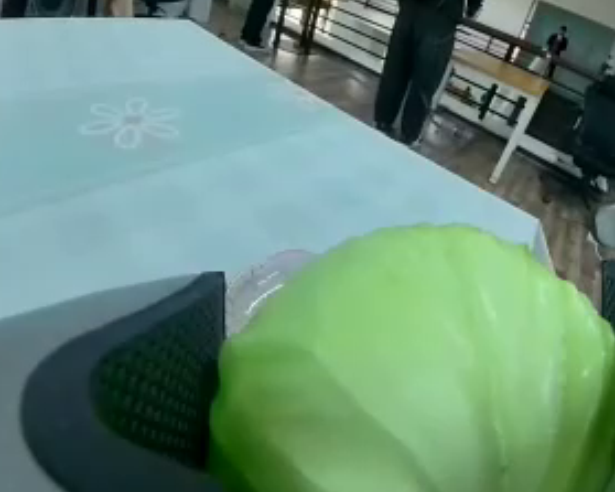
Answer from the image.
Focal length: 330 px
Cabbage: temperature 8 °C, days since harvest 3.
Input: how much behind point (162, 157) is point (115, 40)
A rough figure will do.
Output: It's 0.25 meters deeper.
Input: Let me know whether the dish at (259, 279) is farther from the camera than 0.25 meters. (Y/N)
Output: Y
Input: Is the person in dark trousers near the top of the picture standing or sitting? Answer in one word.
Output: Standing
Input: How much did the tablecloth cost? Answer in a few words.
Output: Can't tell from the photo.
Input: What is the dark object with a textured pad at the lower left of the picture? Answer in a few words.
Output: A gripper finger
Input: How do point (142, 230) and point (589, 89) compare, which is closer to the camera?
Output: Closer: point (142, 230)
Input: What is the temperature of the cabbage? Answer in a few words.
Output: 8 °C
